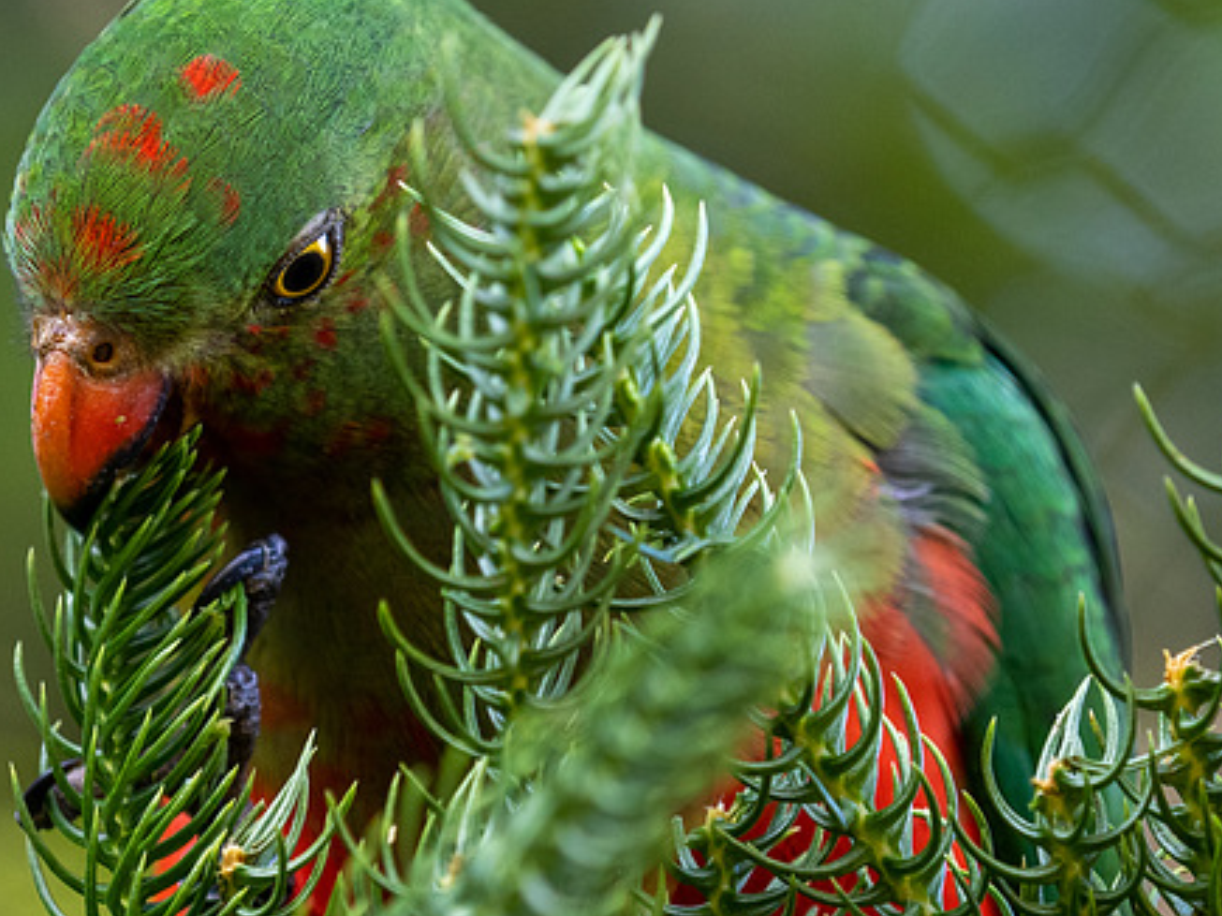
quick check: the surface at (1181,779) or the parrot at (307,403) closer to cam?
surface at (1181,779)
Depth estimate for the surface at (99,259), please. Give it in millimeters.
287
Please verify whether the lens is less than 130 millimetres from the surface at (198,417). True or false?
false
